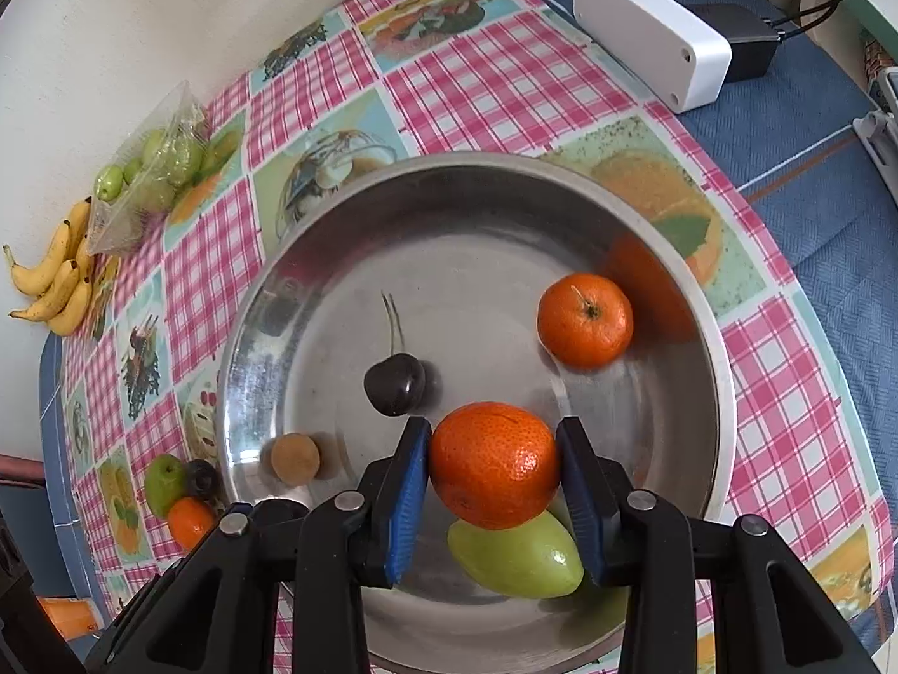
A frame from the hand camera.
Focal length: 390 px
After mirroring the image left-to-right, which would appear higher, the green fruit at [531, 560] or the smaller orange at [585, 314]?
the smaller orange

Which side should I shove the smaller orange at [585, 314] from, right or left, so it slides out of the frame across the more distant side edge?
right

